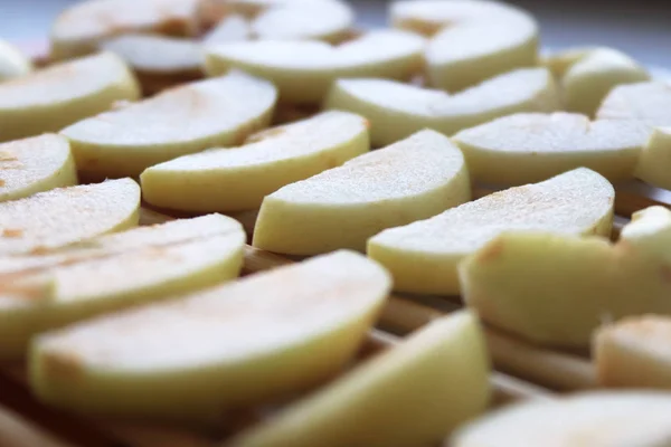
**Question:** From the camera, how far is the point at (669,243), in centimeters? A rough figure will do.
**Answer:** It's roughly 26 centimeters from the lens.

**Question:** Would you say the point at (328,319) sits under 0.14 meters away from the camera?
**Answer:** nope

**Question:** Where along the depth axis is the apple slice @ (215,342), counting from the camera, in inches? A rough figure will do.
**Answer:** Roughly 9 inches.

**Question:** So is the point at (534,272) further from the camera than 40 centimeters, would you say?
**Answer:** nope

